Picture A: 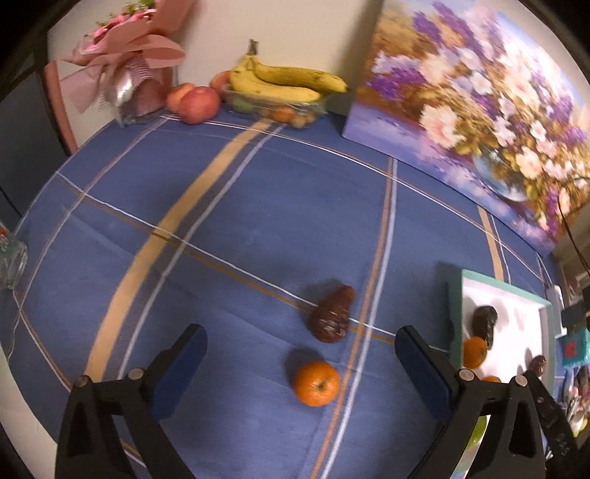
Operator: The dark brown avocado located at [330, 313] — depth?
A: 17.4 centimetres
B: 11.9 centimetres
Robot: A
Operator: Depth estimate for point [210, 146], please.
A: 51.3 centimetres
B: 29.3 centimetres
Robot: B
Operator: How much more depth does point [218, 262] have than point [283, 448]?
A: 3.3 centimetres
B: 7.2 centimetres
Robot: B
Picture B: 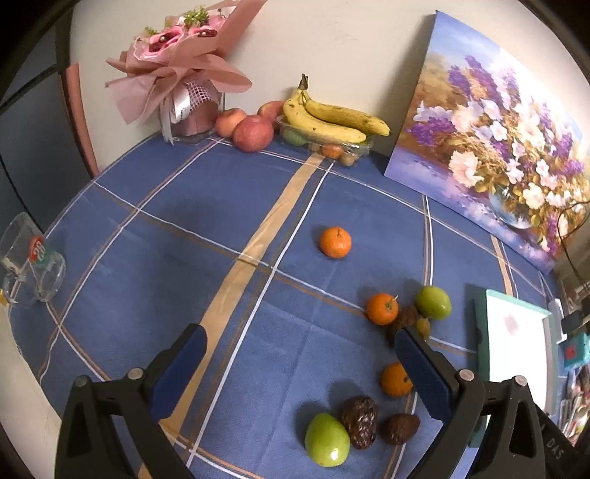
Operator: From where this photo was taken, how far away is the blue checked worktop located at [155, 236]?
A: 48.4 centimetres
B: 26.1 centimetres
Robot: B
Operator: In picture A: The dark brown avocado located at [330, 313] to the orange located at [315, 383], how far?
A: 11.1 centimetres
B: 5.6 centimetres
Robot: B
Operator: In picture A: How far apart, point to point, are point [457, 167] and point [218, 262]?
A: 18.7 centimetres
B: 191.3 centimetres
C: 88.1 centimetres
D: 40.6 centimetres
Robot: D
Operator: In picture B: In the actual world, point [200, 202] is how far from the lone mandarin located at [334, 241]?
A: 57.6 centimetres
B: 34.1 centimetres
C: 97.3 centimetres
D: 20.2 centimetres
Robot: D
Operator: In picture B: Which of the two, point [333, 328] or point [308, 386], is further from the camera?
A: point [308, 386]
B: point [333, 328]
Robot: B
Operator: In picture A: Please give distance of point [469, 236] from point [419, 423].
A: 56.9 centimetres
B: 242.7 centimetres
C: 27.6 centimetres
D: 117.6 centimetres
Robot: C
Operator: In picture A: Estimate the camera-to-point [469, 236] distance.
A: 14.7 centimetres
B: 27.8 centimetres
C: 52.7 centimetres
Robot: B
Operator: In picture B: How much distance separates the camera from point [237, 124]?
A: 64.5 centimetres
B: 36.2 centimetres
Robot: B
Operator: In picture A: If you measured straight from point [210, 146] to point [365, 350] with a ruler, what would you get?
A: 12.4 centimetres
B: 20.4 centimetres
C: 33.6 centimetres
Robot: C
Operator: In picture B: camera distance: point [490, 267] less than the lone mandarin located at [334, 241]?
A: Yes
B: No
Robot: B
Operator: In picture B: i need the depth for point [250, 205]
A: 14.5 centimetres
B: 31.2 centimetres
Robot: B
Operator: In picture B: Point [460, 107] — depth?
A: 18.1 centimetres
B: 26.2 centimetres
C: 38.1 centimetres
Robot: B
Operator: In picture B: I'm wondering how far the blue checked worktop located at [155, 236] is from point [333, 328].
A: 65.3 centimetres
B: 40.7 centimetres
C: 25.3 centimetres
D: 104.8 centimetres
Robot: C
